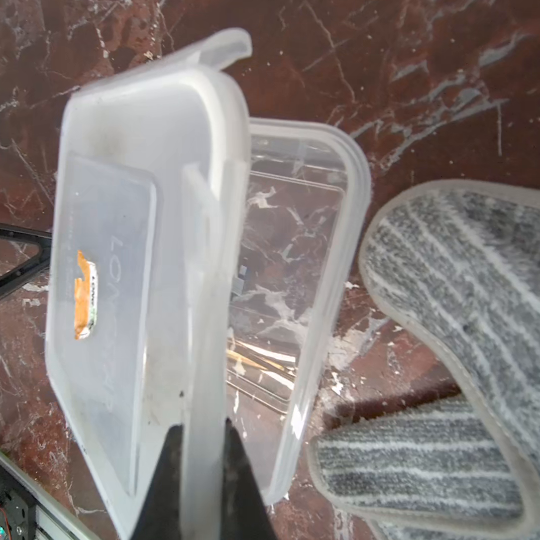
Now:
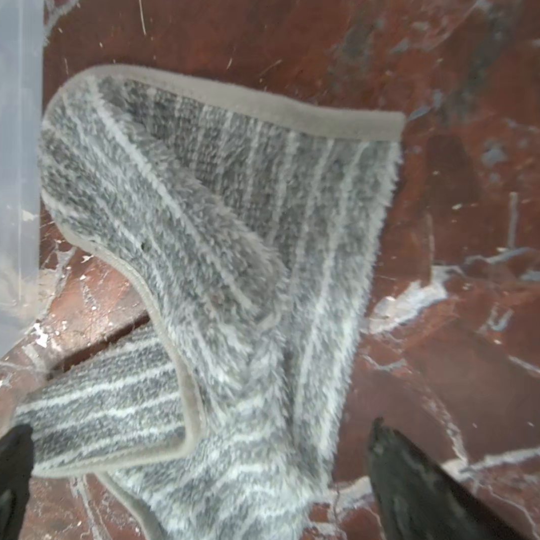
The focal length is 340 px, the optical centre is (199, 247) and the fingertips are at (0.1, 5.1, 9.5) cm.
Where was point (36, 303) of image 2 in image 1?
[338, 356]
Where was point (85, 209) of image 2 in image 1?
[406, 289]
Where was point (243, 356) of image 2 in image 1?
out of view
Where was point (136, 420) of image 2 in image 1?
[442, 486]
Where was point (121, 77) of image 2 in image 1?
[462, 190]
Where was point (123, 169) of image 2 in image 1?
[473, 264]
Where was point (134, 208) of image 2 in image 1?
[470, 296]
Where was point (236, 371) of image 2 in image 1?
out of view
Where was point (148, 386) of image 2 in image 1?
[460, 457]
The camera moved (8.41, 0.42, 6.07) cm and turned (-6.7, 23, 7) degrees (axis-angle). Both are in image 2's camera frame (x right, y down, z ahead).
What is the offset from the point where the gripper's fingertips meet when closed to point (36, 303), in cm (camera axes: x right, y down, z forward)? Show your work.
Same point in image 1: (338, 356)
Lens distortion: small
With the camera's turn undone = (338, 356) rotated by (6.7, -23, -7) degrees = (201, 299)
Parallax in x = 201 - 36 = 165 px
Pixels from centre = 201 - 199 = 2 px
Depth = (focal length * move right - pixels from centre * move ahead) / parallax = (340 * 8.41 - 2 * 6.07) / 165 = (2859.4 - 12.14) / 165 = 2847.26 / 165 = 17.3 cm
Right of the camera = (x - centre x) * depth / focal length = (36 - 199) * 17.3 / 340 = -8.3 cm
Down from the camera = (y - centre y) * depth / focal length = (303 - 247) * 17.3 / 340 = 2.8 cm
Offset = (right, down, depth) - fingertips = (-8.3, 2.8, 17.3) - (0.1, 5.1, 9.5) = (-8.4, -2.3, 7.8) cm
If I closed now, would that point be between the fingertips? no
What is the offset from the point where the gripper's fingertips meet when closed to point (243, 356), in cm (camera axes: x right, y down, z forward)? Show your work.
Same point in image 1: out of view, so can't triangulate
Depth by eye ≈ 12.4 cm
Right of the camera ≈ 1.6 cm
Down from the camera ≈ 3.7 cm
Offset = (right, down, depth) - fingertips = (1.6, 3.7, 12.4) - (0.1, 5.1, 9.5) = (1.5, -1.4, 2.9) cm
If I closed now, would that point be between the fingertips? no
